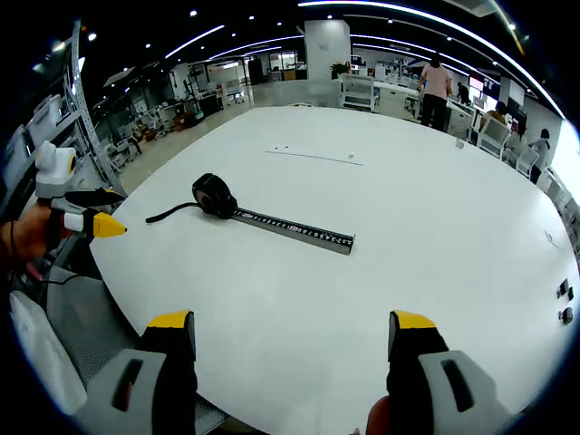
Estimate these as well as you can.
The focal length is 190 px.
Prompt: Order point (416, 173) and point (312, 335) by distance to the camera: which is closest?
Response: point (312, 335)

Prompt: i need the depth for point (157, 266)
Answer in cm. Digits only.
Response: 30.5

Prompt: Which is at a greater distance from the camera, point (201, 183) or point (398, 166)?
Response: point (398, 166)

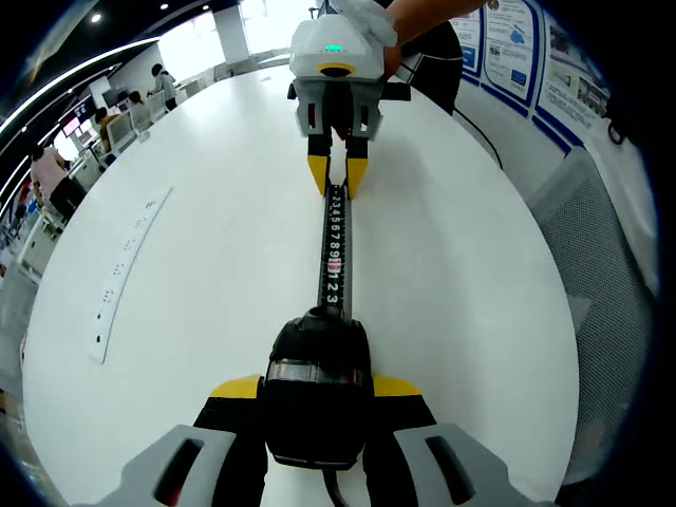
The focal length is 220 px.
Prompt: Order point (391, 281) and point (319, 375) by distance to the camera: which is closest?
Response: point (319, 375)

Prompt: i need the depth for point (390, 130)
Answer in cm. Digits only.
Response: 34.2

Prompt: Which is at a greater distance from the camera, point (360, 89) or point (237, 130)?
Response: point (237, 130)

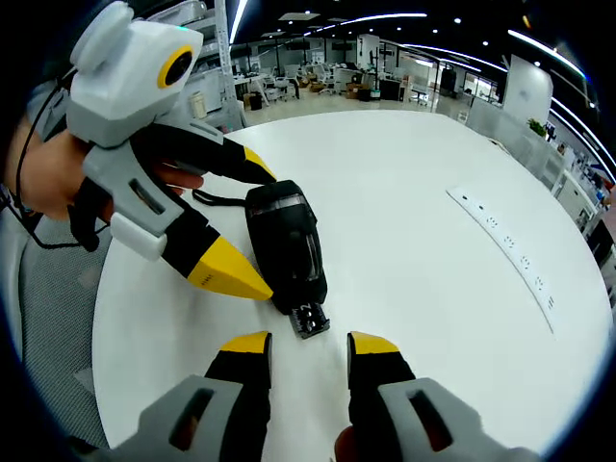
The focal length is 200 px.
Prompt: Order point (326, 348) and point (431, 235) by distance to the camera: which is closest?
Response: point (326, 348)

Prompt: i need the depth for point (406, 267)
Answer in cm. Digits only.
Response: 16.4

Prompt: Which is at a greater distance from the camera, point (154, 320) or point (219, 227)?
Response: point (219, 227)

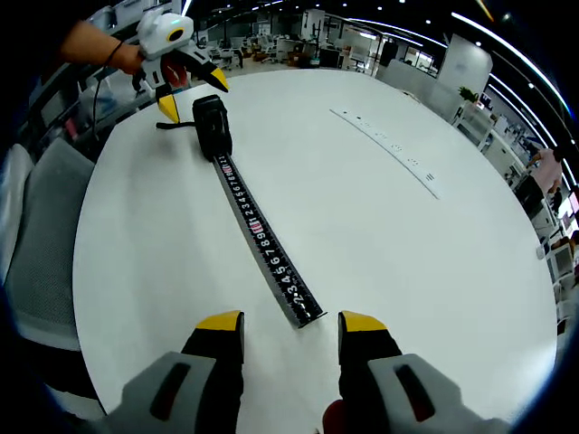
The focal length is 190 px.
Prompt: Order point (253, 235) and point (182, 142) by distance to the camera: which is closest?
Response: point (253, 235)

Prompt: i need the depth for point (251, 80)
Answer in cm. Digits only.
Response: 50.0

Prompt: Which is at a greater distance from the camera, point (220, 295) or point (371, 266)?
Response: point (371, 266)

